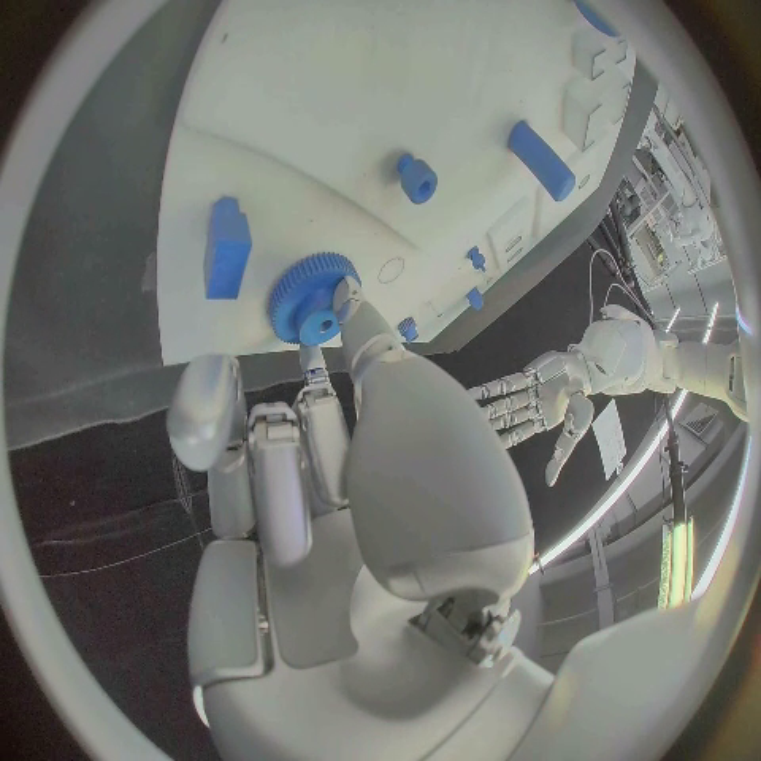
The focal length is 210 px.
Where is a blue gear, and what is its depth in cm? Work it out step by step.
Position in the image: (300, 308)
Edge pixels: (291, 341), (330, 254)
Size in the image = √((330 − 291)² + (341 − 254)²) = 95 px
Actual size ≈ 5.1 cm
Depth = focal length × actual size / size in the image = 210 × 5.1 / 95 = 11.3 cm
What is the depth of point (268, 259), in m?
0.092
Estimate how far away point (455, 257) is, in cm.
18.7
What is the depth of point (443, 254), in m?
0.171
